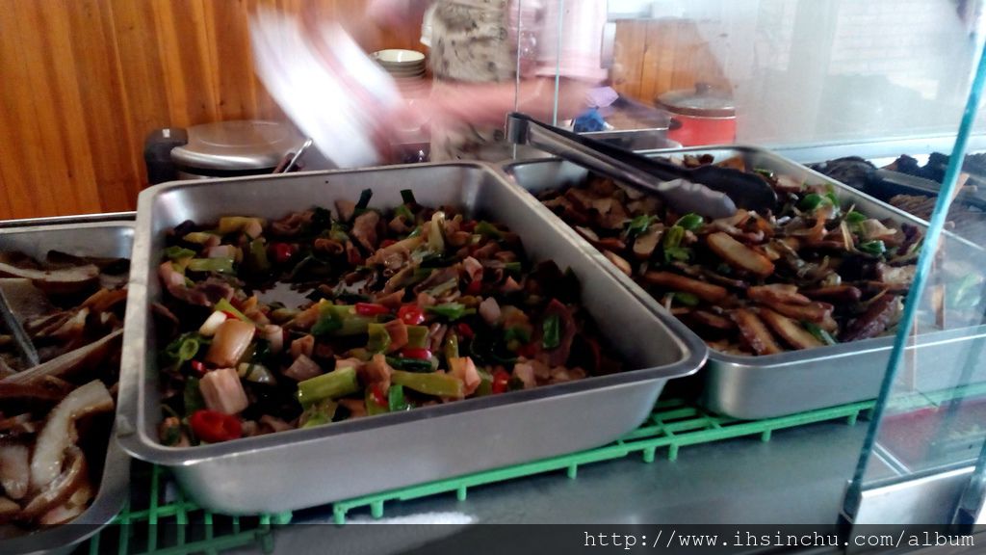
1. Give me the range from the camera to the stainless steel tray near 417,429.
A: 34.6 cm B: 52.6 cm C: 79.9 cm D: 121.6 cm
B
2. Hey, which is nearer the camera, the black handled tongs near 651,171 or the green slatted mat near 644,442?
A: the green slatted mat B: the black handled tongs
A
